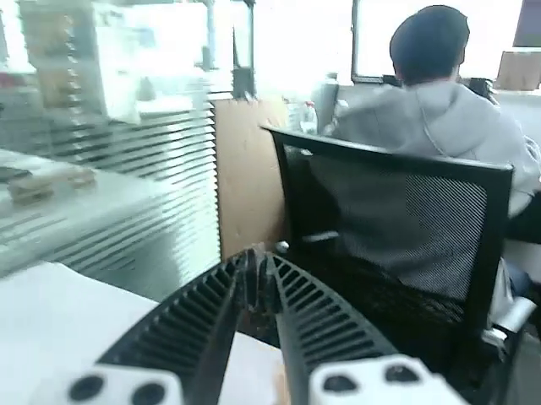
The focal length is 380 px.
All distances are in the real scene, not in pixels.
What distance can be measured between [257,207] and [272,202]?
0.080 metres

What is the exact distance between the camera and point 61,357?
481 millimetres

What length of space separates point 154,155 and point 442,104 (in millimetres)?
670

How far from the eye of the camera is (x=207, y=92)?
108.7 cm

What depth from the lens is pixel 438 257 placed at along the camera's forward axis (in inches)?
26.70

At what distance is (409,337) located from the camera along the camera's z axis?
738 millimetres

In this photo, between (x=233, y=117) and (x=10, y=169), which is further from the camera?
(x=233, y=117)

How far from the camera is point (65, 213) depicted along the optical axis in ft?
2.583

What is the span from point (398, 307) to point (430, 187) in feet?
0.861

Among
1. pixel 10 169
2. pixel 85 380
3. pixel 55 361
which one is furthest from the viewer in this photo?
pixel 10 169

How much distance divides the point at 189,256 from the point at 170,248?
0.075 meters

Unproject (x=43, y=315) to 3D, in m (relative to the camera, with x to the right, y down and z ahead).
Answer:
(-0.342, 0.163, 0.553)

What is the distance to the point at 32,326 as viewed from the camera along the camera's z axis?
53.1cm

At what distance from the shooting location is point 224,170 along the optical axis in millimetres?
1029

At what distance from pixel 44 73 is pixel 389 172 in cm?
66.8

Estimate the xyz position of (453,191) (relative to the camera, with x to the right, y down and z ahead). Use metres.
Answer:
(0.279, -0.019, 0.613)

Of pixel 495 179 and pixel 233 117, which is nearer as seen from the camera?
pixel 495 179

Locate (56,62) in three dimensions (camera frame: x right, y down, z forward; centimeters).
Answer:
(-43.2, -27.1, 73.8)

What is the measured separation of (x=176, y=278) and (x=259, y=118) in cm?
52.9

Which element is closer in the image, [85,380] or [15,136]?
[85,380]

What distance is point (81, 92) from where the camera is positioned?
0.786 meters

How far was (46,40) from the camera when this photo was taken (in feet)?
2.352

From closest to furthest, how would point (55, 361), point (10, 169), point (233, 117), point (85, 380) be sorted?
point (85, 380) → point (55, 361) → point (10, 169) → point (233, 117)
